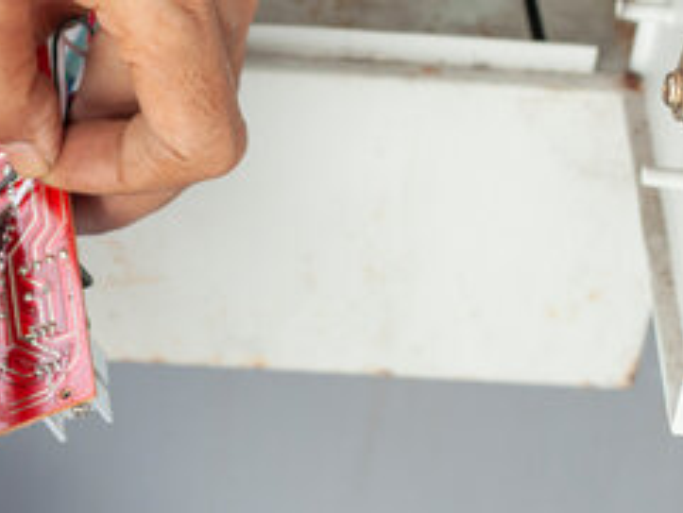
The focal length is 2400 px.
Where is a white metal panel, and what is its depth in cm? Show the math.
Location: (395, 233)
Edges: (89, 262), (633, 205)
Span in pixels = sqrt((633 - 89)**2 + (262 - 205)**2) = 547 px
Physical span ~ 16.1 cm
Depth = focal length * physical span / span in pixels = 2400 * 16.1 / 547 = 70.6 cm
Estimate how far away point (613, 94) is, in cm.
67.9
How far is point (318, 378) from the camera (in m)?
0.76
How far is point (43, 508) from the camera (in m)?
0.79
